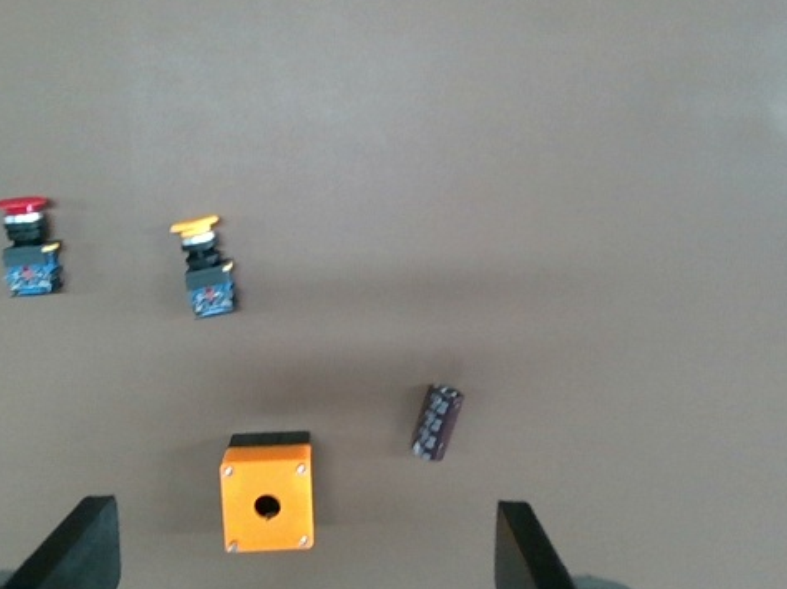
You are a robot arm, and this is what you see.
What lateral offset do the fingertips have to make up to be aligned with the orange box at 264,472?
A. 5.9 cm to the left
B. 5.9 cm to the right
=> A
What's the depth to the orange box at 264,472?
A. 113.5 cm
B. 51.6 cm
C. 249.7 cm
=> B
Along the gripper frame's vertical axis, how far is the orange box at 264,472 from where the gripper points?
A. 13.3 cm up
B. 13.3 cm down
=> B
